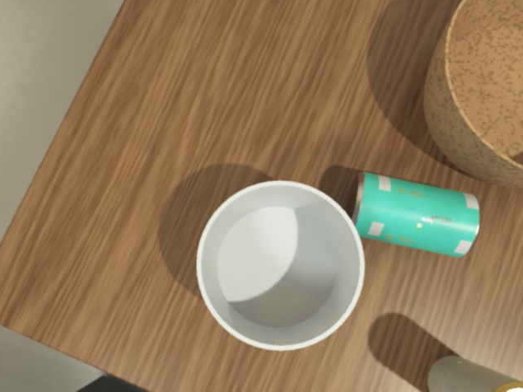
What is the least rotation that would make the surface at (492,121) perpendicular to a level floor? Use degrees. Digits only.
90
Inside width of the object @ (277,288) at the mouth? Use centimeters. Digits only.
13.9
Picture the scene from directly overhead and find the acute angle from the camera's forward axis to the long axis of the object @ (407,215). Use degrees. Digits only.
78
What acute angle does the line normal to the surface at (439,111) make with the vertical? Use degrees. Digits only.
83
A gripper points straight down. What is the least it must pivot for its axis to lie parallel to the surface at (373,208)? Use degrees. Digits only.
75
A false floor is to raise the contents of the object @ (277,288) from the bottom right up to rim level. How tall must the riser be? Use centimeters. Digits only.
9.5
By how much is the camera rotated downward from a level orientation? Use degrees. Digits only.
80
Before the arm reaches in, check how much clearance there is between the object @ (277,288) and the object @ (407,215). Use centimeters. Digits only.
0.9
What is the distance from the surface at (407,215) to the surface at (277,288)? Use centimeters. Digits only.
15.4
